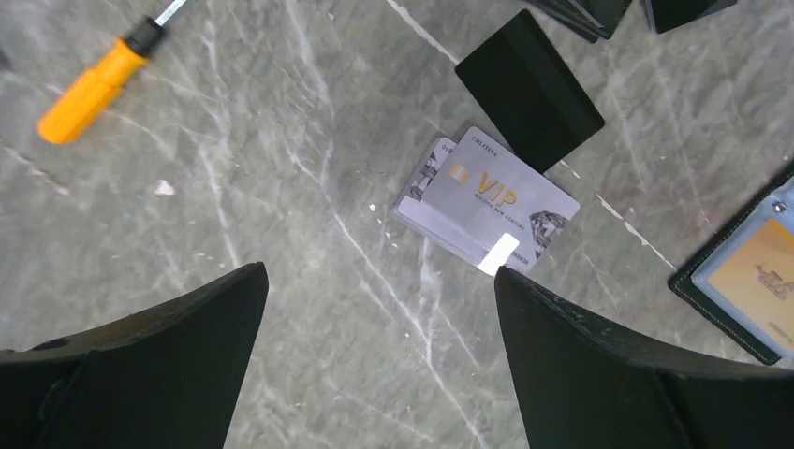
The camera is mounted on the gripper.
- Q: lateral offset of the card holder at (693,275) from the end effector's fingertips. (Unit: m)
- right by 0.202m
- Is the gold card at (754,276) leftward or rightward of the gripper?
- right
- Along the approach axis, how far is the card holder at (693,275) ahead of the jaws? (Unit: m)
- 0.063m
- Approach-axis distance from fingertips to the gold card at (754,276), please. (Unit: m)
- 0.060m
